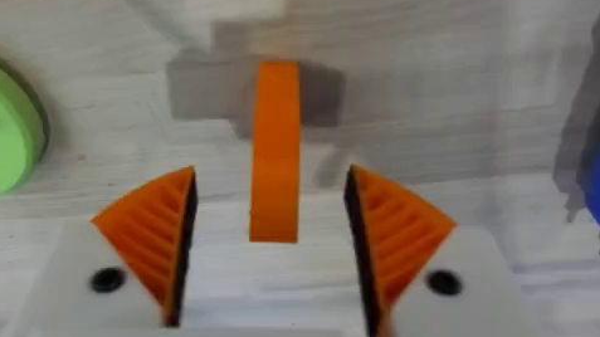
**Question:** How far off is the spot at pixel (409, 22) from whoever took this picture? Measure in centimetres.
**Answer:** Roughly 22 cm from the viewpoint.

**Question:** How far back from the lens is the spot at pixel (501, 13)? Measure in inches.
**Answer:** Approximately 9 in.

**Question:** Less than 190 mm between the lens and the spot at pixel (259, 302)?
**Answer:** No.

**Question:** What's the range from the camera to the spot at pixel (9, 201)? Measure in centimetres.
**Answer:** I'd estimate 28 cm.

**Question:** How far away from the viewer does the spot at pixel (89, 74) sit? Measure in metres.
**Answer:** Roughly 0.23 m.

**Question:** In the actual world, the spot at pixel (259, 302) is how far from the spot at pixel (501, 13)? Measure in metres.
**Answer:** Straight line: 0.25 m.

